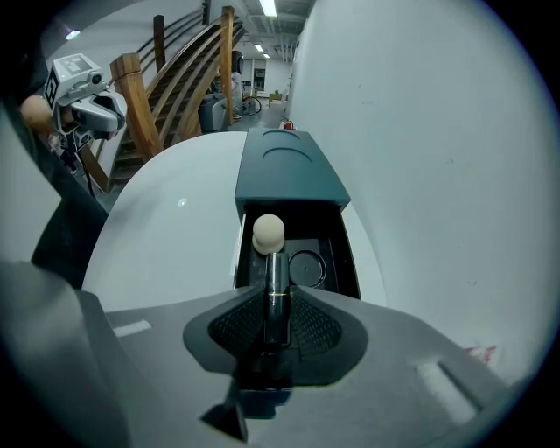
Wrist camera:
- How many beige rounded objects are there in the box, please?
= There is one beige rounded object in the box.
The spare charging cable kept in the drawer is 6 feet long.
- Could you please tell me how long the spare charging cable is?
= 6 feet
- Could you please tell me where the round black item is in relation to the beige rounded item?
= Next to it, on the right
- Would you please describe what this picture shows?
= A gripper holds a shiny black tube over an open dark teal box on a white table, with a wooden staircase and a long room in the background.
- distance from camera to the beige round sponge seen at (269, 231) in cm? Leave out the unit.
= 14.1
